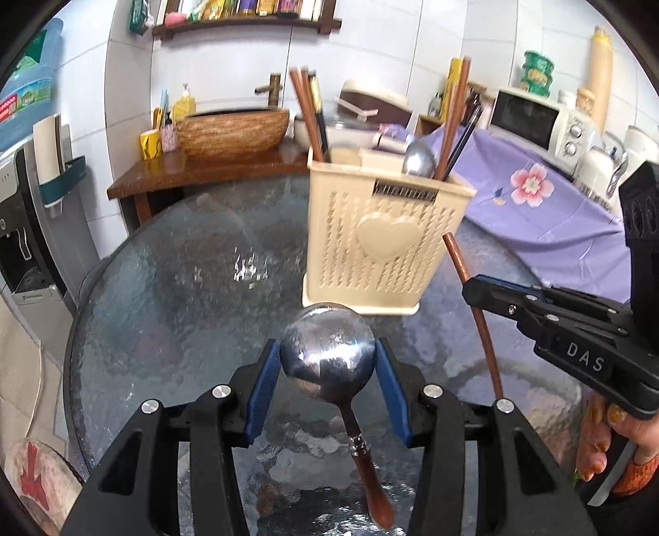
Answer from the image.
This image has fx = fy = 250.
1. Looking at this photo, what's the depth of pixel (281, 284)? Report lengths in cm.
Roughly 29.8cm from the viewpoint.
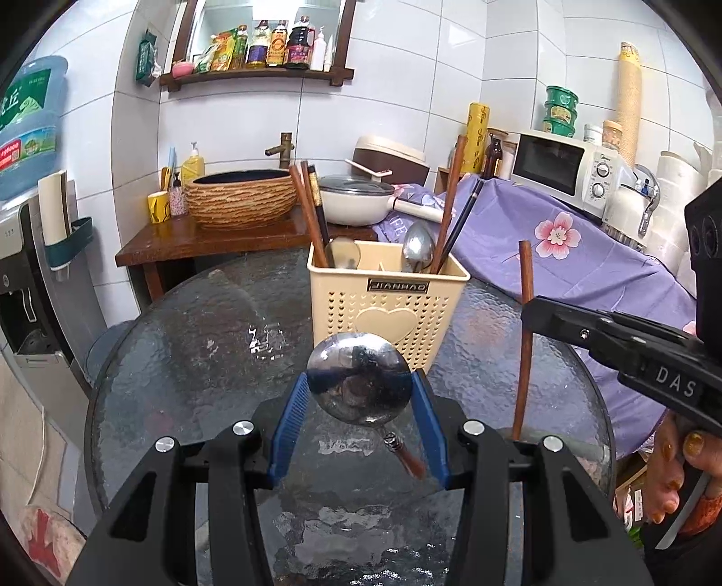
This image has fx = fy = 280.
2. Looking at this photo, what's the depth of pixel (241, 323)? Report lengths in cm.
Roughly 39.3cm from the viewpoint.
